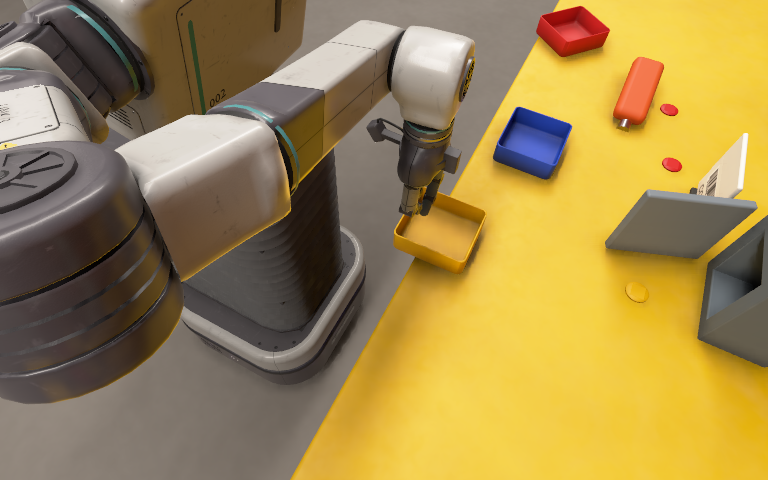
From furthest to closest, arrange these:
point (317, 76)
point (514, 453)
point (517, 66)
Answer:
1. point (517, 66)
2. point (514, 453)
3. point (317, 76)

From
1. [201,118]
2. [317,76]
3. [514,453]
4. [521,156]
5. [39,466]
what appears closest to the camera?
[201,118]

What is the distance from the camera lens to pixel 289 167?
29.2 cm

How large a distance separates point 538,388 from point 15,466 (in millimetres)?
1443

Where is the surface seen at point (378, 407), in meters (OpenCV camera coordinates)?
(-0.008, 0.241, 0.647)

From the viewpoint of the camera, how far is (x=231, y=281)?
3.407 feet

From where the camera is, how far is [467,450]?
618 mm

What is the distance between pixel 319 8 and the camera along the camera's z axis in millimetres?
2511

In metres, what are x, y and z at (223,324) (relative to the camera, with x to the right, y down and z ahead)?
(-0.435, 0.229, 1.220)

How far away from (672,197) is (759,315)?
19.4 centimetres

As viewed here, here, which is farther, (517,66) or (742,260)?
(517,66)

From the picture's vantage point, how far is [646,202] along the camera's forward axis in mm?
682

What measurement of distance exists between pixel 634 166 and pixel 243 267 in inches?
32.56

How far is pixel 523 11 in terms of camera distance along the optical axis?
99.89 inches

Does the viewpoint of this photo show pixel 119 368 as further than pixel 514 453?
No

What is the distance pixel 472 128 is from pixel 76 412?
1.788 metres

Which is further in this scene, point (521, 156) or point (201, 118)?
point (521, 156)

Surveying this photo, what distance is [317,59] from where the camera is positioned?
379 mm

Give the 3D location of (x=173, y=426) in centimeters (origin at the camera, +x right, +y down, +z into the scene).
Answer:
(-61.6, 54.5, 131.6)

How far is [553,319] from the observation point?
2.383 ft

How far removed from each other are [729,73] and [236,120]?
4.168ft

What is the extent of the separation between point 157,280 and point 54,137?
114 mm

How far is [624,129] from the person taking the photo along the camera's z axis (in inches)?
37.89
